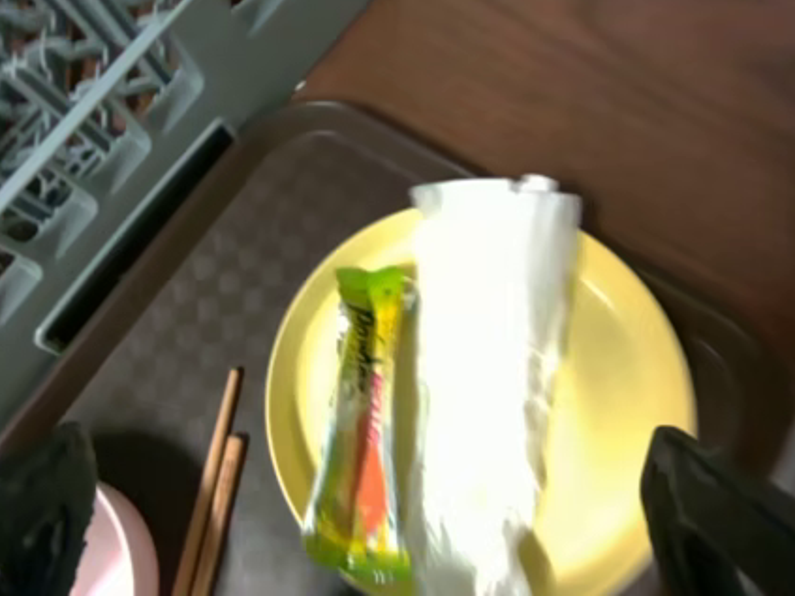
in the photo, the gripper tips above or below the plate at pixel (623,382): below
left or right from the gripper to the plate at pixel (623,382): right
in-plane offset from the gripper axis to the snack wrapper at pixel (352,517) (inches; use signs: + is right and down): -0.2, +5.5
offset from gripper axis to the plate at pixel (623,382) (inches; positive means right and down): +4.6, +3.7
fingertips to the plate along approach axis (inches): 6.0
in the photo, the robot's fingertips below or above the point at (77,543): above
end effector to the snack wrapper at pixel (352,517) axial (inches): 4.7
